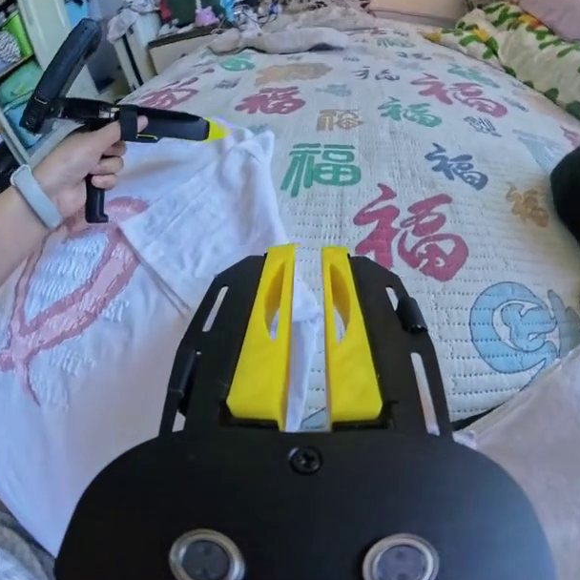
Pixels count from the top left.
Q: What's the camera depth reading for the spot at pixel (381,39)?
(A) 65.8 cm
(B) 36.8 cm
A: (A) 65.8 cm
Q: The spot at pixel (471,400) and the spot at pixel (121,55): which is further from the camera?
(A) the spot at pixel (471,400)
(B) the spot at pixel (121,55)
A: (B) the spot at pixel (121,55)
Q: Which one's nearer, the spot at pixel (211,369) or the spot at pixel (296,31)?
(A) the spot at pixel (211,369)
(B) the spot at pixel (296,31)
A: (A) the spot at pixel (211,369)
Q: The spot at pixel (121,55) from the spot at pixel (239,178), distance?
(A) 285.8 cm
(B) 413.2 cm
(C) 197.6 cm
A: (C) 197.6 cm
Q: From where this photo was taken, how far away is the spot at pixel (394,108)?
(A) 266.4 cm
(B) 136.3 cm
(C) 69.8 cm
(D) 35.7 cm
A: (D) 35.7 cm
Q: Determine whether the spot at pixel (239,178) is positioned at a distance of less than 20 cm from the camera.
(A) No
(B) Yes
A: (A) No
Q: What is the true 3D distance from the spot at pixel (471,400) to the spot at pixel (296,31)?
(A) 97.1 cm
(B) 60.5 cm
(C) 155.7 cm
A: (A) 97.1 cm
